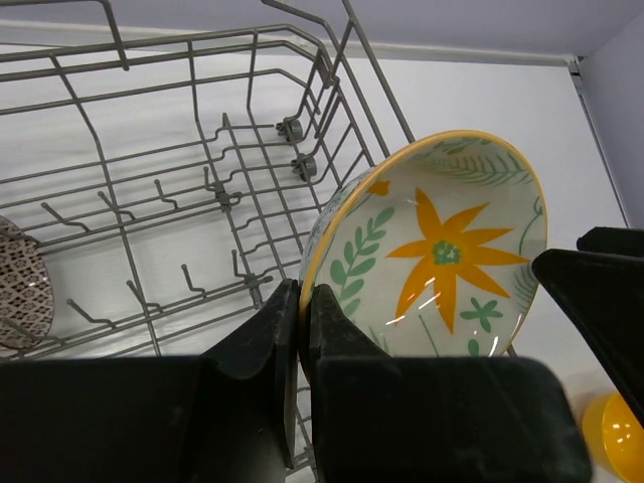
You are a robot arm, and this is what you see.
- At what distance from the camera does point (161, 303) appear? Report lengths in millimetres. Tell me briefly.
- Relative to the camera, point (161, 303) sits at a depth of 399 millimetres.
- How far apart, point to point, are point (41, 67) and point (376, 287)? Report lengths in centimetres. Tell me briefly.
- Straight-line distance, point (41, 67) to point (376, 287): 48.3 centimetres.
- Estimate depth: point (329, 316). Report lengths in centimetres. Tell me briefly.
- Seen from the camera, point (329, 316) lies at a depth of 10.5 centimetres.
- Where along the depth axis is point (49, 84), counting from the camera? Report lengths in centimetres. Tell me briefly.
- The depth of point (49, 84) is 44.3 centimetres.
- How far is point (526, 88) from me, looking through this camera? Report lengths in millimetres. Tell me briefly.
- Point (526, 88) has a depth from the camera of 655 millimetres.
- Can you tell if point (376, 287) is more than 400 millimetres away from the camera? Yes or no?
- no
